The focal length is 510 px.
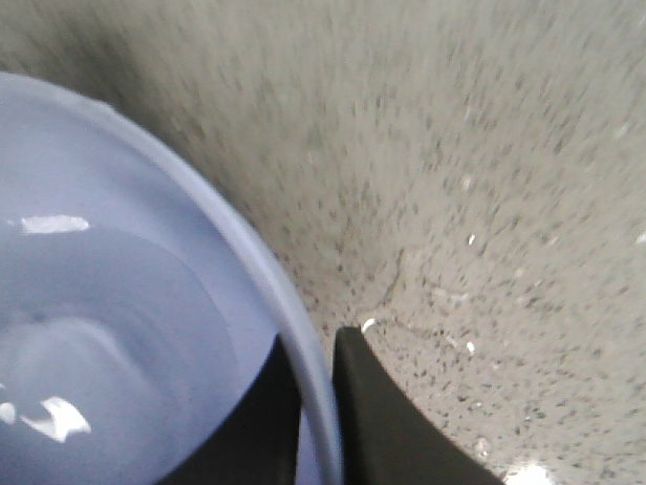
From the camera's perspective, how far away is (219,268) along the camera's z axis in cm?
15.1

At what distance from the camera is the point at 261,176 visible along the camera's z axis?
0.196 m

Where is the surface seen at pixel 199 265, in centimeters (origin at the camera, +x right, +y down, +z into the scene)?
(-3.6, 0.7, 15.2)

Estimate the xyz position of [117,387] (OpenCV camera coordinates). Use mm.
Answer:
(-61, 43, 156)

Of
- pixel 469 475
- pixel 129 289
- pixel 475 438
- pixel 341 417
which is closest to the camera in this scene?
pixel 469 475

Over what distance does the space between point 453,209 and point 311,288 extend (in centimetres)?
6.2

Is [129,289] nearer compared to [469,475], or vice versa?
[469,475]

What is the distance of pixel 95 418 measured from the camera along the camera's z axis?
15.6cm

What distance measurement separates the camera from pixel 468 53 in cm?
20.2

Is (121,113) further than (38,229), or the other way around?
(121,113)

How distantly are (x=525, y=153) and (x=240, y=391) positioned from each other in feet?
0.449

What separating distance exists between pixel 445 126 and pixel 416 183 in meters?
0.025

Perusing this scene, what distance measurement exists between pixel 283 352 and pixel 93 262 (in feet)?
0.259

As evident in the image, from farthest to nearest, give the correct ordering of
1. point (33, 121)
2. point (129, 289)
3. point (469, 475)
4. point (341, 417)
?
1. point (129, 289)
2. point (33, 121)
3. point (341, 417)
4. point (469, 475)

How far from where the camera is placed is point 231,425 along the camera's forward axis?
3.05 inches

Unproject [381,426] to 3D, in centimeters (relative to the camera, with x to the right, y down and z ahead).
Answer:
(0.9, 2.7, 7.6)

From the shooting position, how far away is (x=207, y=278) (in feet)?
0.501

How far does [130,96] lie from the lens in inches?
7.82

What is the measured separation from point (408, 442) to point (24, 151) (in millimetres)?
121

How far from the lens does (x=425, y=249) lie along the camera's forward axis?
7.67 inches

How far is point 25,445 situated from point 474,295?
15.5 cm

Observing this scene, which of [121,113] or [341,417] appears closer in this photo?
[341,417]

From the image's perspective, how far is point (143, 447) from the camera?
0.156m
